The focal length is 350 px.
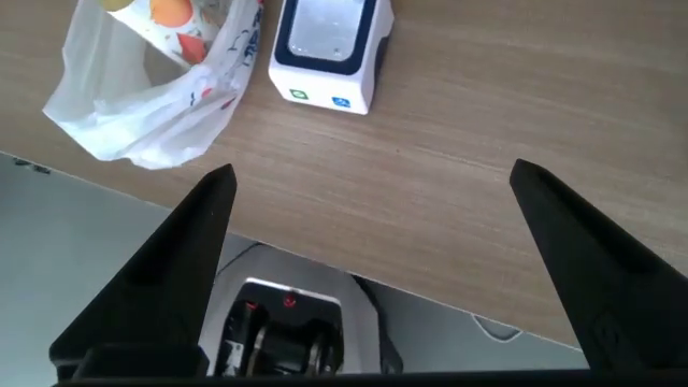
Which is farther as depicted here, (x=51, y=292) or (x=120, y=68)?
(x=51, y=292)

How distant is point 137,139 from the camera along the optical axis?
14.21 inches

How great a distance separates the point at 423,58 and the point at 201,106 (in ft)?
0.805

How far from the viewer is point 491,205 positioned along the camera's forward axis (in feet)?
1.119

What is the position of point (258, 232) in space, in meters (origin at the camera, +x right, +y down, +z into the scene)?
(-0.089, 0.043, 0.371)

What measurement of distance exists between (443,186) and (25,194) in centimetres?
160.2

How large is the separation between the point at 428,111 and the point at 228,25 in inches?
8.52

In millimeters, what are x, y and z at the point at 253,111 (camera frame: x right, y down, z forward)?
(-102, -92, 398)

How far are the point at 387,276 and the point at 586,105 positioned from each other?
0.847 feet

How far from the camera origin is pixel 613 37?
35.0 cm

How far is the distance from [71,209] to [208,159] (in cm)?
119.7

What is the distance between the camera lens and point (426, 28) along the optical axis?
0.384 meters

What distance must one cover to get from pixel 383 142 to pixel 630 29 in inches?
10.64

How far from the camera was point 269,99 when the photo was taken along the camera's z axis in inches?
15.63

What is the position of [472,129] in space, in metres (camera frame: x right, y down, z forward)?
(0.132, -0.064, 0.356)

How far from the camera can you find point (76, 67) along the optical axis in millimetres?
393

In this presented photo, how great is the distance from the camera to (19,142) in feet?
1.484

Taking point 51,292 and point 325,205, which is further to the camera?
point 51,292

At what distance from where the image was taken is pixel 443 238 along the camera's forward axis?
0.343m

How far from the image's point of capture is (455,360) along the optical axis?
924mm

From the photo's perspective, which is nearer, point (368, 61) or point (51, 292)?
point (368, 61)
